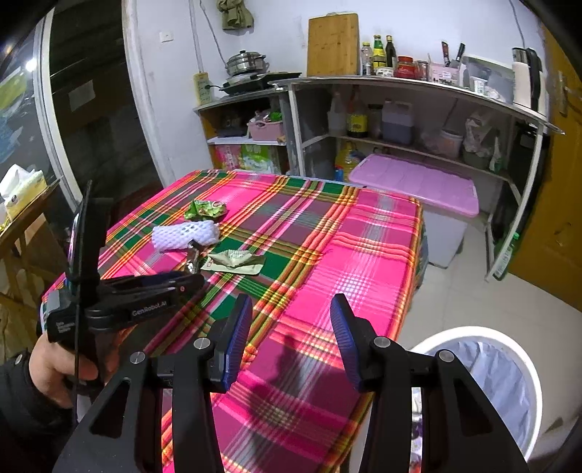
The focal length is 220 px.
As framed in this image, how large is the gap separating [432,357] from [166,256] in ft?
1.12

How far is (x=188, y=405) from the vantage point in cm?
4.7

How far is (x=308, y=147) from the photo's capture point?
1057 millimetres

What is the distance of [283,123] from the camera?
0.91m

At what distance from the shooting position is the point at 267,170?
1.25 meters

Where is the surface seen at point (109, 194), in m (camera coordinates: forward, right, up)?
(2.139, -2.332, 0.652)

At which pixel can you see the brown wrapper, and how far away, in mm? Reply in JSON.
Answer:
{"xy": [193, 258], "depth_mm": 270}

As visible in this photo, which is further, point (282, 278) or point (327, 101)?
point (327, 101)

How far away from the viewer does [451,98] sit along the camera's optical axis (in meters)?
0.70

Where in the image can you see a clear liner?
[487, 375]

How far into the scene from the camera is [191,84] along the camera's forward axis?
41.06 inches

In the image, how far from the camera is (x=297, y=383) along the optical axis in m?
0.15

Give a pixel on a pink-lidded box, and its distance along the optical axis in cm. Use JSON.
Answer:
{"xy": [418, 182], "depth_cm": 75.1}

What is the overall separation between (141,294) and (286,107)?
3.163 ft

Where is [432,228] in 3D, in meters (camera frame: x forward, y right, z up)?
(0.724, 0.539, 0.062)

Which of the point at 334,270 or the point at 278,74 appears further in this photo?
the point at 278,74

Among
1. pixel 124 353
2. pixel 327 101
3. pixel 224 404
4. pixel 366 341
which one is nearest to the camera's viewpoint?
pixel 366 341

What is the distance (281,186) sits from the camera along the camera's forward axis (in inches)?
16.33

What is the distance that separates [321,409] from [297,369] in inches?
1.63

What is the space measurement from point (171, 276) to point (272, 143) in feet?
3.12
